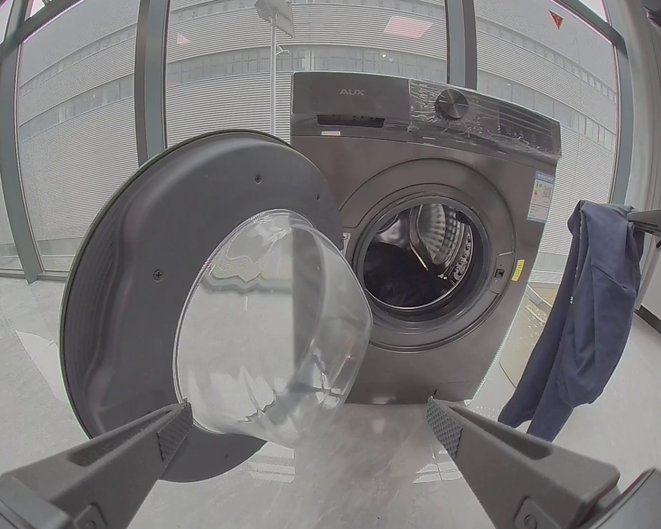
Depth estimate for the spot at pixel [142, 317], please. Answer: 143 millimeters
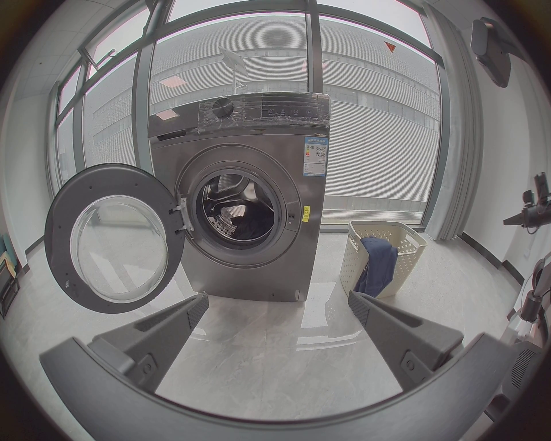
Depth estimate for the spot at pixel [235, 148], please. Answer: 397 millimeters
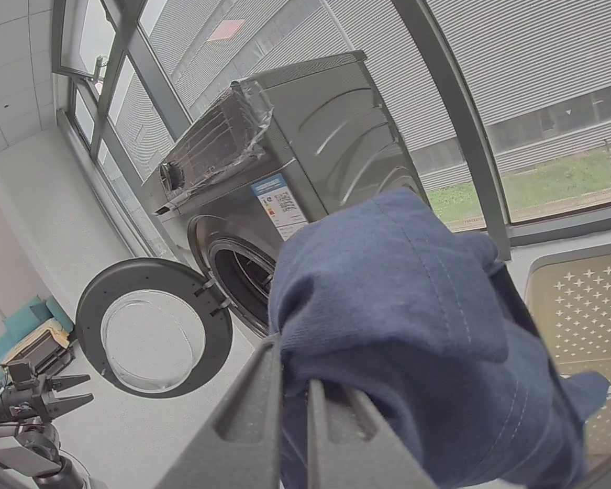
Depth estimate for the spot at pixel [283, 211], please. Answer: 369 millimeters
